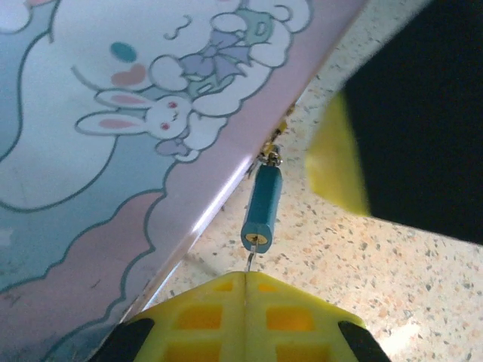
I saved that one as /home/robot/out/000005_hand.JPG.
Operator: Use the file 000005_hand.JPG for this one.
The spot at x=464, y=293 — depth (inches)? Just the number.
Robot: 6.2
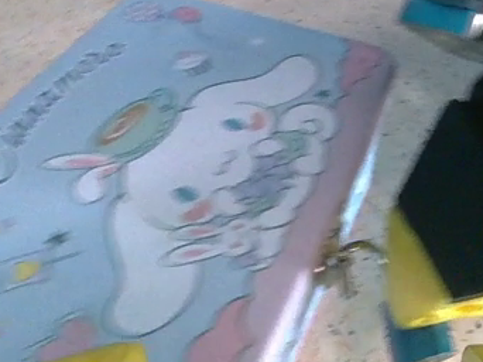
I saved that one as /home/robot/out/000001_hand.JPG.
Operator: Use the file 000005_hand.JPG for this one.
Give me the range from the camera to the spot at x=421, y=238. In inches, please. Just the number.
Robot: 6.4
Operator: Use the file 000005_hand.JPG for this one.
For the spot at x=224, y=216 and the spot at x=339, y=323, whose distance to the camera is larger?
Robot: spot at x=224, y=216
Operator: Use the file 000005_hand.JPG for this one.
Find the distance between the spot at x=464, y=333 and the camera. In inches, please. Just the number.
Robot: 5.9
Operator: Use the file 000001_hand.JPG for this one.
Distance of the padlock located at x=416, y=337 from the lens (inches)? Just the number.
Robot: 6.9
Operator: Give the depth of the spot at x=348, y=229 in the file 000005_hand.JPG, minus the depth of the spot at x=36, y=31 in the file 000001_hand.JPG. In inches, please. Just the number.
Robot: -8.7
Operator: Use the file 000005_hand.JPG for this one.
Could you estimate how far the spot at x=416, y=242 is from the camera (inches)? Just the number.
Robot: 6.4
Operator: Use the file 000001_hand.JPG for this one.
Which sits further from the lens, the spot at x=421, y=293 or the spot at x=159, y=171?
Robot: spot at x=159, y=171
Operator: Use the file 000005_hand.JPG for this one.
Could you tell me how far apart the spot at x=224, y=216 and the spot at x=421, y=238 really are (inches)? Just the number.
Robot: 4.4
